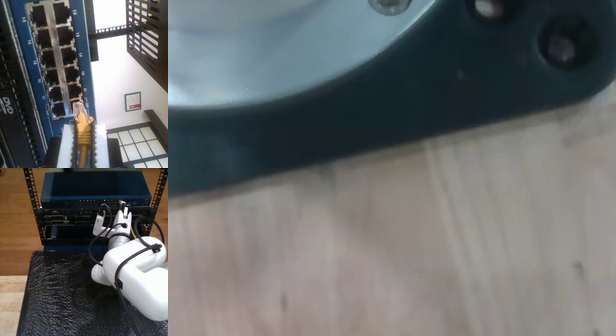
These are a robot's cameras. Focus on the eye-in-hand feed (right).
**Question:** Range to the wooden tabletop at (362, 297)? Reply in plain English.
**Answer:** I'd estimate 17 cm.

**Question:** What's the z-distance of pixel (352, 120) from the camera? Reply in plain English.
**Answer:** Roughly 18 cm.

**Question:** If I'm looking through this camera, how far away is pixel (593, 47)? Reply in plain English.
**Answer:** Pixel (593, 47) sits about 18 cm away.

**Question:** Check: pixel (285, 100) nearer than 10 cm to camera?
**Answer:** nope

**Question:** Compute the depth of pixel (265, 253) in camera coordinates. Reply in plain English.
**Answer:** That's 17 cm.

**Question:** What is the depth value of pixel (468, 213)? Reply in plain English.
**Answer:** Looks like 18 cm.

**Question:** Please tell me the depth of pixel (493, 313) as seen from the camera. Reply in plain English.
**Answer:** Roughly 18 cm.

